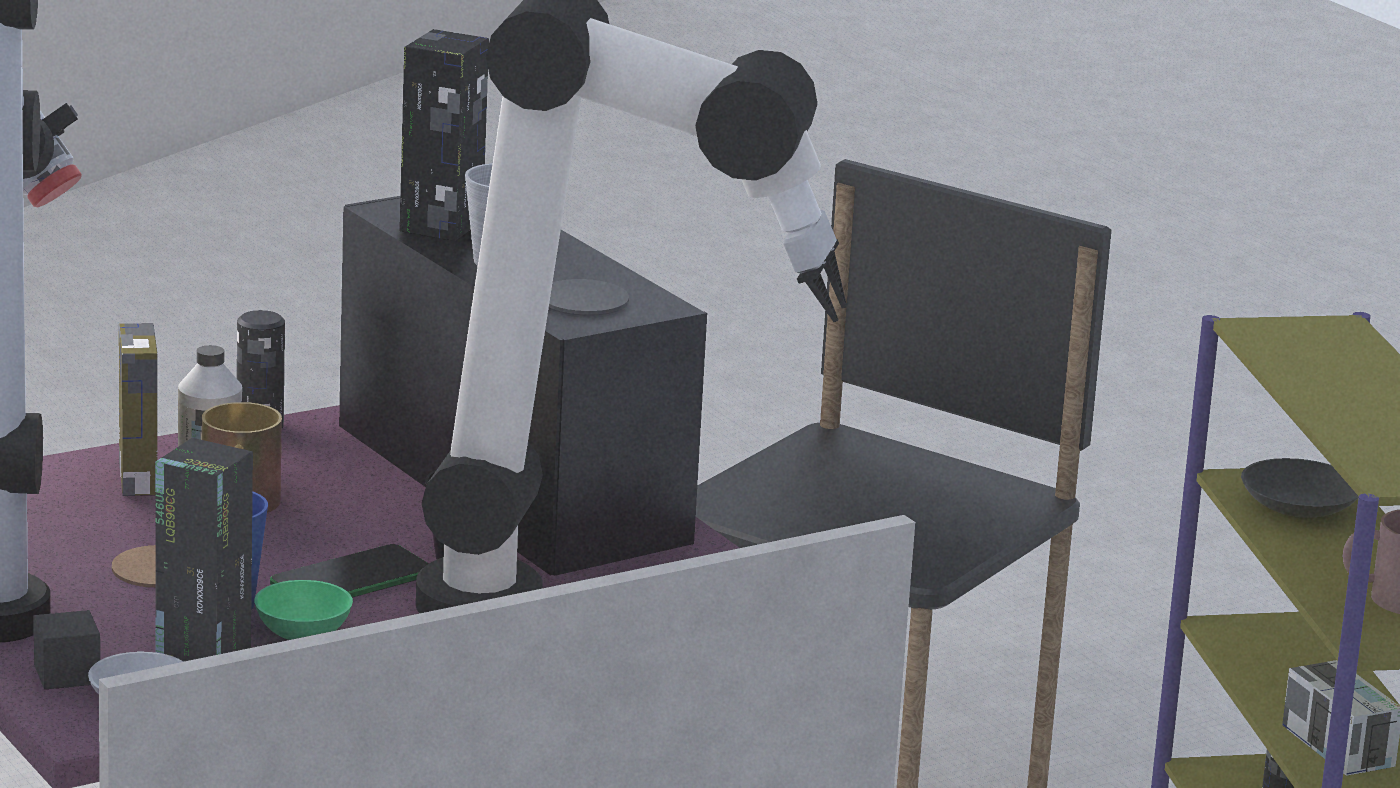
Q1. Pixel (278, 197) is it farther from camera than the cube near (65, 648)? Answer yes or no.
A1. yes

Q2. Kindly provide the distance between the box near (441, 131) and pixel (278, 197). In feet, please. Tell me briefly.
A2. The Euclidean distance from the box near (441, 131) to pixel (278, 197) measures 11.6 ft.

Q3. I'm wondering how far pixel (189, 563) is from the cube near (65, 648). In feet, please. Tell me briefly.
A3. A straight line from the cube near (65, 648) to pixel (189, 563) would be 0.5 ft long.

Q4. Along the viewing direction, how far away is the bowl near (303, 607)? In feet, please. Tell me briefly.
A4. The bowl near (303, 607) has a depth from the camera of 12.7 ft.

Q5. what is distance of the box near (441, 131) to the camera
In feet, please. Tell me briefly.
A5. The box near (441, 131) has a depth from the camera of 13.5 ft.

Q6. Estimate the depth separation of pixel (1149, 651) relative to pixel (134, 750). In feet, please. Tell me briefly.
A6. Seen from the camera, pixel (1149, 651) lies further off than pixel (134, 750) by about 8.1 ft.

